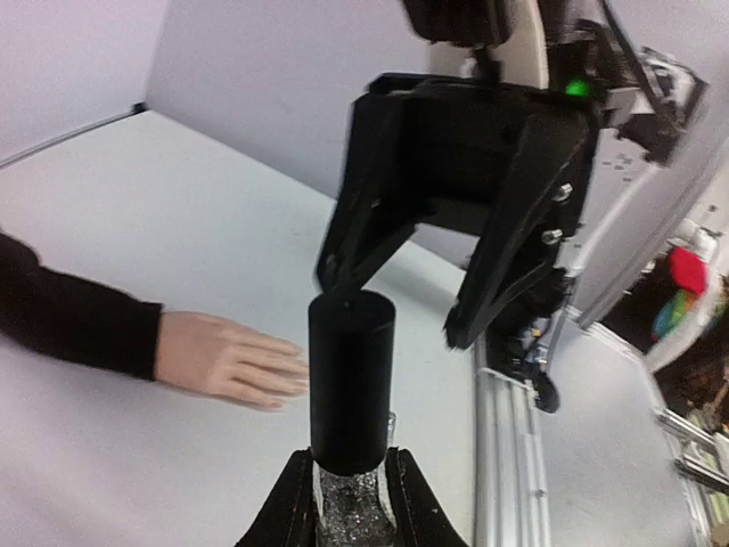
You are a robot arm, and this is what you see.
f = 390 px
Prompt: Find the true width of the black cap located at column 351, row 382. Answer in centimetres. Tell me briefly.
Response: About 1.5cm, judging by the image.

